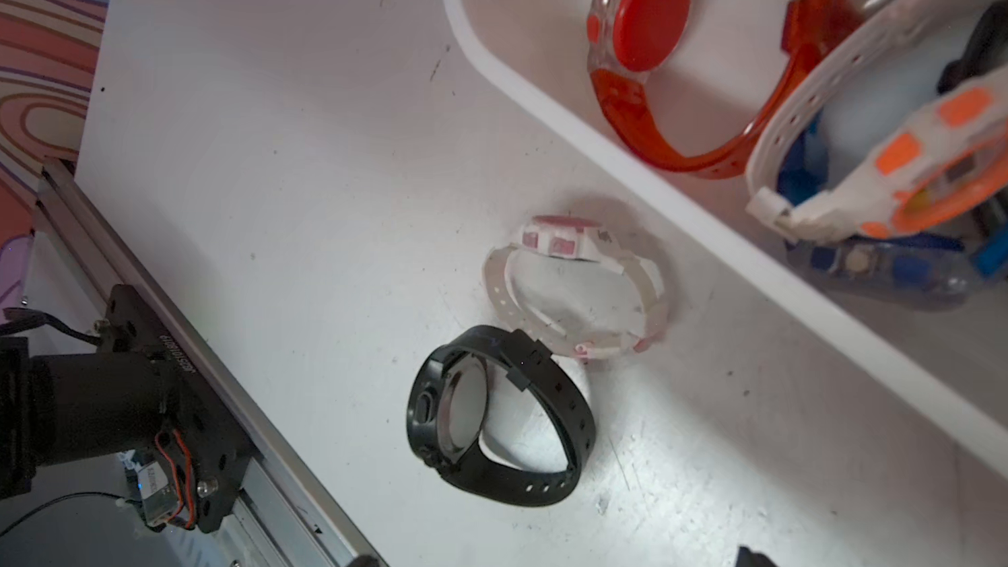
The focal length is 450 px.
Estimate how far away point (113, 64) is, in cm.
37.0
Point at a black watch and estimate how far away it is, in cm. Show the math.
Position in the image: (448, 394)
Opposite edges: (415, 378), (589, 450)
Size in the image = sqrt((589 - 415)^2 + (450 - 378)^2) = 188 px
Real size ≈ 6.8 cm
Distance = focal length * real size / size in the image = 450 * 6.8 / 188 = 16.3 cm
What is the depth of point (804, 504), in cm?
14.7
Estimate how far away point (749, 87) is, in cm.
15.5
